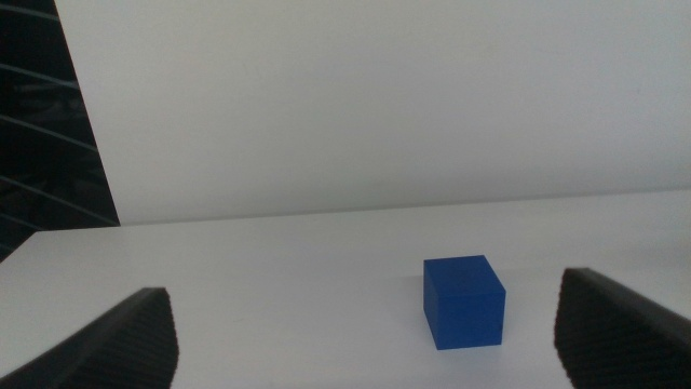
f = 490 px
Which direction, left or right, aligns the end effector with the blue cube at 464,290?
The answer is right.
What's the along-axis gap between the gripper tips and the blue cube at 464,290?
About 205 millimeters along the axis.
